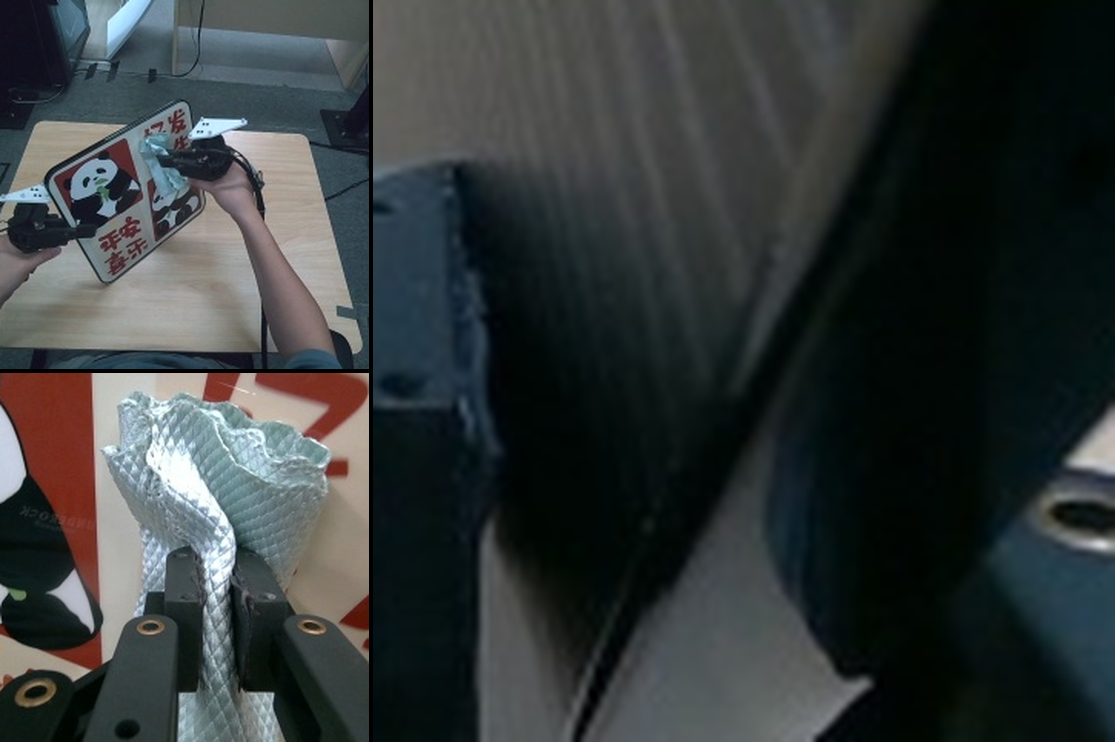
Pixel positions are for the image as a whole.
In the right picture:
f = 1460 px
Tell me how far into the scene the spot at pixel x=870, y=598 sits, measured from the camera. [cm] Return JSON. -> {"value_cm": 7.2}
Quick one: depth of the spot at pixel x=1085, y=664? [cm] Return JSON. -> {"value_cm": 7.3}
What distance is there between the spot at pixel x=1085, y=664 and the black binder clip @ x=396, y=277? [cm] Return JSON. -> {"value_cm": 4.8}
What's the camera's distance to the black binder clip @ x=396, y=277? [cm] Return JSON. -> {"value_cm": 9.4}
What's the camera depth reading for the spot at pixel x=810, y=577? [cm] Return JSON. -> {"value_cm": 7.0}
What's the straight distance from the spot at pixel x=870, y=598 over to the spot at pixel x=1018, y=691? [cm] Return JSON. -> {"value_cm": 0.9}
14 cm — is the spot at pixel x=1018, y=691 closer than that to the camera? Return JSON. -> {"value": true}
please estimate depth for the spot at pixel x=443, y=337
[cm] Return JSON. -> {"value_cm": 8.7}
